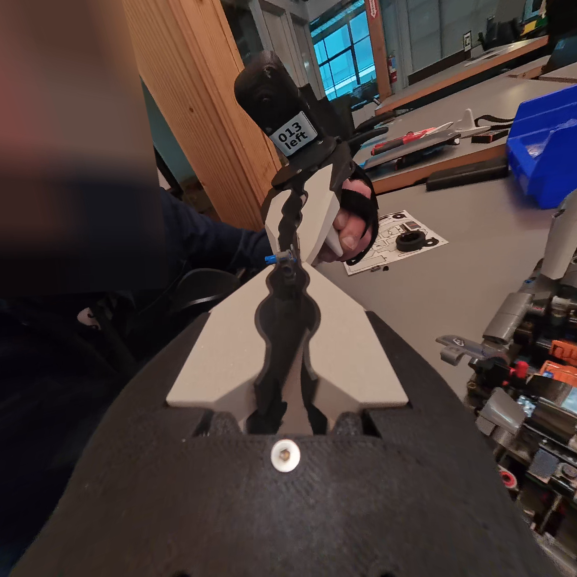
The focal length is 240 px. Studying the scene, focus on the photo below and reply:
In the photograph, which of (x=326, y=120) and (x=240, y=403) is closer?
(x=240, y=403)

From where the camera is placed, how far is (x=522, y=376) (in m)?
0.15

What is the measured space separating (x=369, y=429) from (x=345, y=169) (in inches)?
7.03

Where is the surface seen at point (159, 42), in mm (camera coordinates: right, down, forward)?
(-263, -499, 491)

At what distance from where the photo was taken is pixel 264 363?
7.4cm

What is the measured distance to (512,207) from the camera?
0.36m

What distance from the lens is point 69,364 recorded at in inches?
10.07

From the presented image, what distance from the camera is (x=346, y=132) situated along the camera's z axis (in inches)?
65.53

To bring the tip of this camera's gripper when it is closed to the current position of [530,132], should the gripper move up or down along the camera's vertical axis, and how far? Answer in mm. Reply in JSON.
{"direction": "up", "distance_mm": 254}

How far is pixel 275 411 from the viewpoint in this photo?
24.8 centimetres

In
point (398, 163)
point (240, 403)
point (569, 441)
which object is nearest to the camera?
point (240, 403)

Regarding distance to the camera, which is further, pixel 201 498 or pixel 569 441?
pixel 569 441

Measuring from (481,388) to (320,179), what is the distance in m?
0.20

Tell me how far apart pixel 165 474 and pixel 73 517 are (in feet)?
0.06

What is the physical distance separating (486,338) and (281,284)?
167 mm

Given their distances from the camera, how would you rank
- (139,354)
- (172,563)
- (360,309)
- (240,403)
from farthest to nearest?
(139,354), (360,309), (240,403), (172,563)

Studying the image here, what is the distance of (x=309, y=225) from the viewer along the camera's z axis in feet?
0.55

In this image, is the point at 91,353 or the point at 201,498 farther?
the point at 91,353

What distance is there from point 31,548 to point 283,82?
26.4 cm

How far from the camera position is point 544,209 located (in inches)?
13.02

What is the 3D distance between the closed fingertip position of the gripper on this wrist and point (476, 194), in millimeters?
459

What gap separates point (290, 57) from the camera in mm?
3953

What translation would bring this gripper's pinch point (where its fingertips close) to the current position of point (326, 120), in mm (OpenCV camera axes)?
(224, -971, 1266)

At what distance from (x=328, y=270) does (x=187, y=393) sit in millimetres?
377

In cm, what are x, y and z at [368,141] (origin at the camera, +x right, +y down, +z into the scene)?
(37.7, -69.4, 113.9)

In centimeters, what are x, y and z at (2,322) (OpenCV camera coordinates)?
(-25.7, 3.1, 21.8)

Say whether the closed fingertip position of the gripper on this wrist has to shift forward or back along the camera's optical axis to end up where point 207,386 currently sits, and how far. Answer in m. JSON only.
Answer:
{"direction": "back", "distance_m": 0.085}
